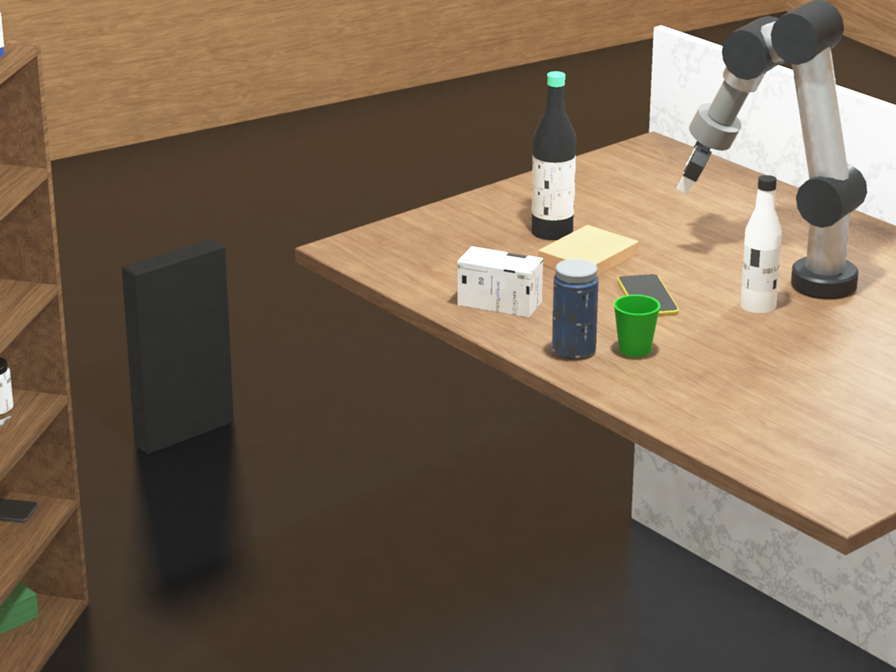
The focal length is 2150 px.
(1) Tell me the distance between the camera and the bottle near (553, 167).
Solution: The camera's distance to the bottle near (553, 167) comes out to 3.82 m.
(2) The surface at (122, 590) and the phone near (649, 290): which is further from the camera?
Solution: Of the surface at (122, 590) and the phone near (649, 290), the more remote from the camera is the surface at (122, 590).
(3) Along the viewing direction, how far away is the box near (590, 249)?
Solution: From the viewpoint of this photo, the box near (590, 249) is 3.78 m away.
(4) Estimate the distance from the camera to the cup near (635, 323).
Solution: The camera's distance to the cup near (635, 323) comes out to 3.43 m.
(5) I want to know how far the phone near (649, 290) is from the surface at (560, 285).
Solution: The surface at (560, 285) lies at a distance from the phone near (649, 290) of about 0.31 m.
